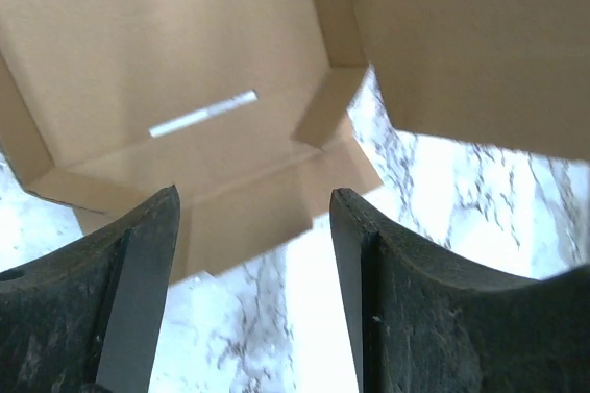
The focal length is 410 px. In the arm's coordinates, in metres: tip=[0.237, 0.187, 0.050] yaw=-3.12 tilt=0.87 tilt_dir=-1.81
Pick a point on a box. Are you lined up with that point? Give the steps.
Box: pixel (100, 18)
Going straight down, the gripper lands at: (231, 180)
Offset right in the picture ≈ -0.054 m
Offset up in the picture ≈ 0.069 m
Picture right, in the arm's axes = (cos(yaw), sin(yaw)) = (cos(-3.12), sin(-3.12)) = (-1.000, -0.022)
Picture up, in the arm's axes = (-sin(yaw), cos(yaw)) = (0.022, -1.000)
Move = offset right * picture right + offset up * picture up = -0.054 * (-1.000, -0.022) + 0.069 * (0.022, -1.000) = (0.056, -0.068) m
New position = tip + move = (0.237, 0.187) + (0.056, -0.068) = (0.293, 0.119) m
Distance to move = sqrt(0.056^2 + (-0.068)^2) = 0.088 m
Lined up (within 0.02 m)? 0.088 >= 0.02, so no
